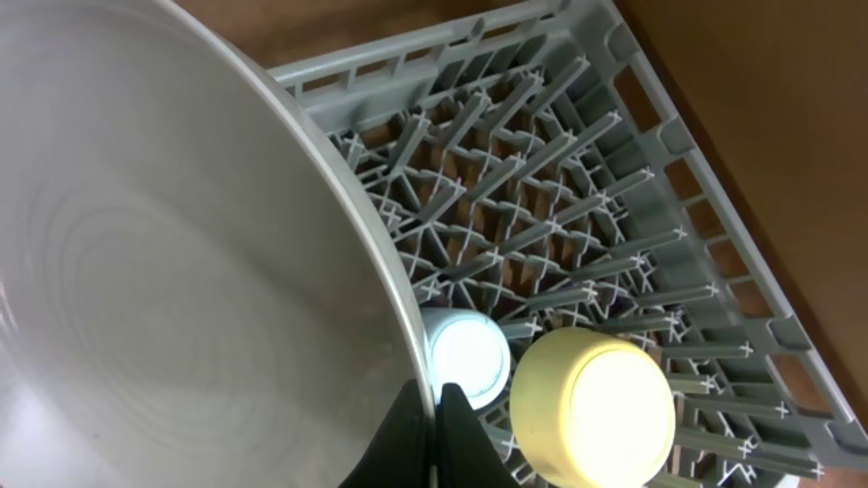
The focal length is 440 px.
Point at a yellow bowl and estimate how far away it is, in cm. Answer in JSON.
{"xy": [592, 407], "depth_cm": 28.8}
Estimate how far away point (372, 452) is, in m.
0.06
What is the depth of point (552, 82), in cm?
39.4
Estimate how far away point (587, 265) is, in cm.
40.1
